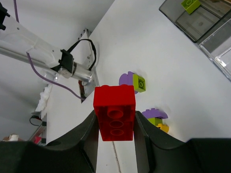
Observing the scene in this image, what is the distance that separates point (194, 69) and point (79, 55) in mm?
616

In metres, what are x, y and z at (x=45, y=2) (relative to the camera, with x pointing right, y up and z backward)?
(-0.330, 0.398, -0.754)

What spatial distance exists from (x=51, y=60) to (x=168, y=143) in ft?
1.79

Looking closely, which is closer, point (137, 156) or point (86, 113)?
point (137, 156)

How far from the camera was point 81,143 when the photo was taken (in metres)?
0.07

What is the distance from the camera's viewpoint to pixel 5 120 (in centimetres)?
131.1

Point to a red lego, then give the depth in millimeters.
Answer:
(114,117), 126 millimeters

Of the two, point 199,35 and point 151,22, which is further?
point 151,22

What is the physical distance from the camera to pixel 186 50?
0.37m

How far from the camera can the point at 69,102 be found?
30.54 inches

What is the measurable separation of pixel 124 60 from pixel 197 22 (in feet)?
0.81

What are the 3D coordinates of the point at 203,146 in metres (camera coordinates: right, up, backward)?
(0.020, -0.014, -0.034)

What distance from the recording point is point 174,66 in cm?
38.3

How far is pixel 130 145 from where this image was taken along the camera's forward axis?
41.4cm

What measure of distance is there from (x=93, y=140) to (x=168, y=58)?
1.153 ft

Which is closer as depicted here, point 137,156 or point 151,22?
point 137,156

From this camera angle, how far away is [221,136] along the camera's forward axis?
26.6cm

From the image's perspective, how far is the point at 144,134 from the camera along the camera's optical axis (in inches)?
3.45
